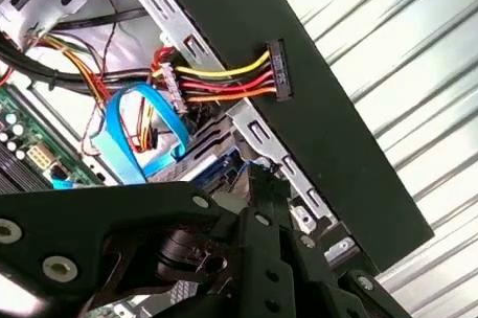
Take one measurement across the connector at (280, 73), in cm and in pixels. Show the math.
Physical span ≈ 2.3 cm
Edge pixels: (275, 40), (285, 99)
Span in the image = sqrt((285 - 275)^2 + (99 - 40)^2) = 60 px
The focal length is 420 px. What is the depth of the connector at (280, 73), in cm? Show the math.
Distance from the camera = focal length * physical span / span in the image = 420 * 2.3 / 60 = 16.1 cm
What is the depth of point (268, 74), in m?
0.171
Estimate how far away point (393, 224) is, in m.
0.215
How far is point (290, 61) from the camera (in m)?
0.179
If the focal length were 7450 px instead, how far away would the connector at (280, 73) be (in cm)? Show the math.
Distance from the camera = focal length * physical span / span in the image = 7450 * 2.3 / 60 = 285.6 cm
